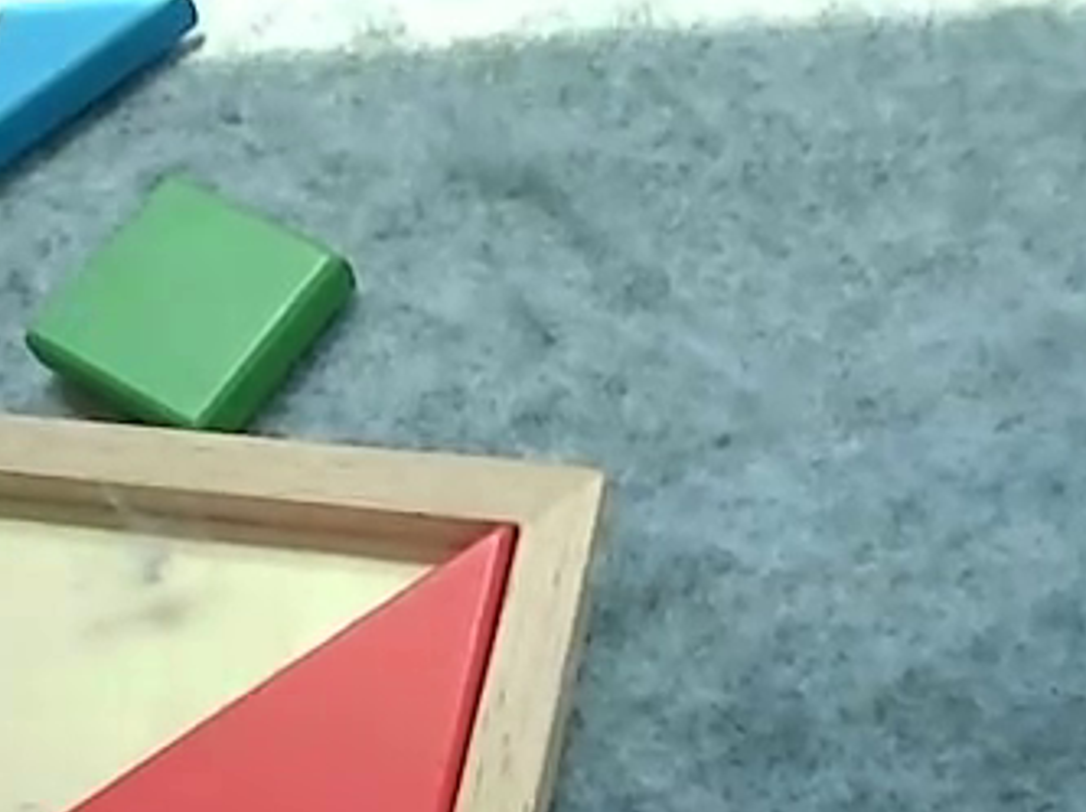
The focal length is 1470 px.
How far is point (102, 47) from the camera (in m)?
0.240
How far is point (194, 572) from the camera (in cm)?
19.6
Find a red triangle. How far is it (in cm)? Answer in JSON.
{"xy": [327, 764], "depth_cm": 17.4}
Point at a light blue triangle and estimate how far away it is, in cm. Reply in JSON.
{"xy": [60, 53], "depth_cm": 24.0}
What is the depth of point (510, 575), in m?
0.182
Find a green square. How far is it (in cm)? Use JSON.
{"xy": [190, 314], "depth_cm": 21.0}
